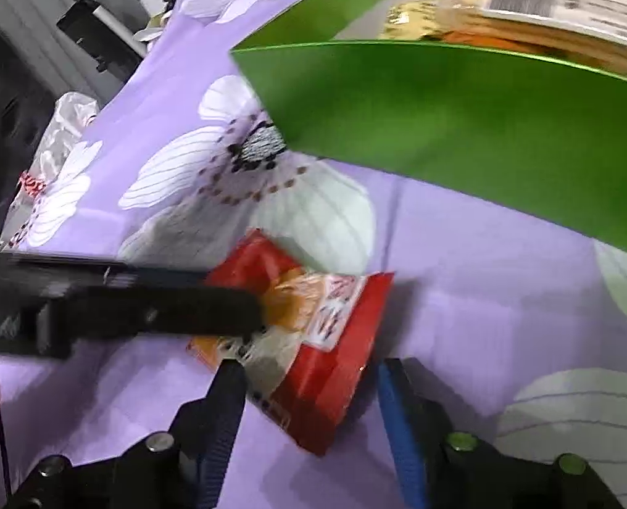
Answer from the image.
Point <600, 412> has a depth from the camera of 0.082 metres.
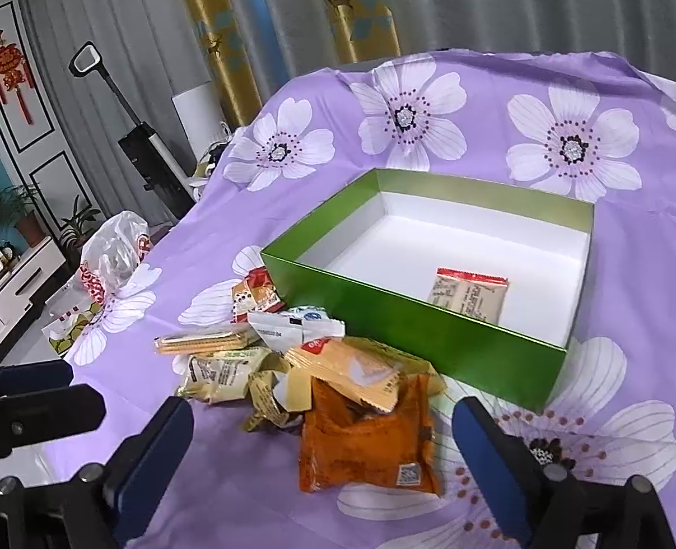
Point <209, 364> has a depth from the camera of 0.254 metres.
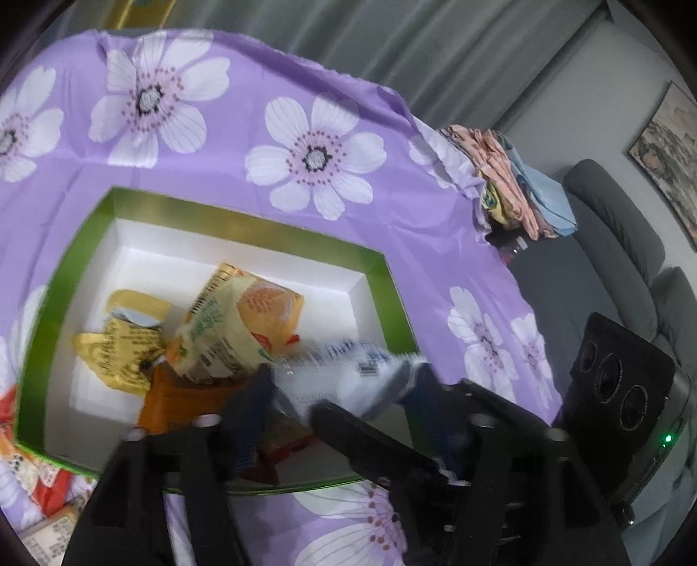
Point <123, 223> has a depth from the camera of 0.165 metres.
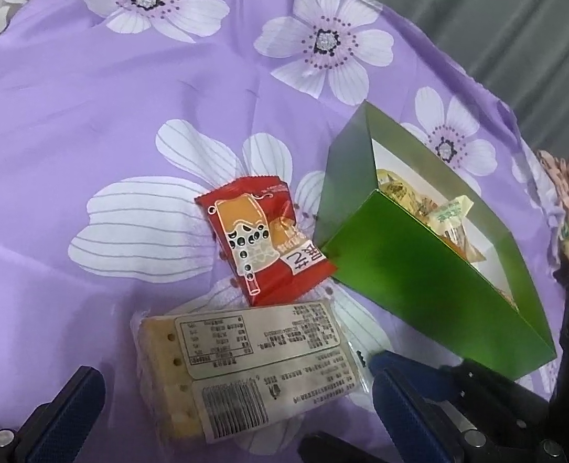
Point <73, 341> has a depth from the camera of 0.102 metres.
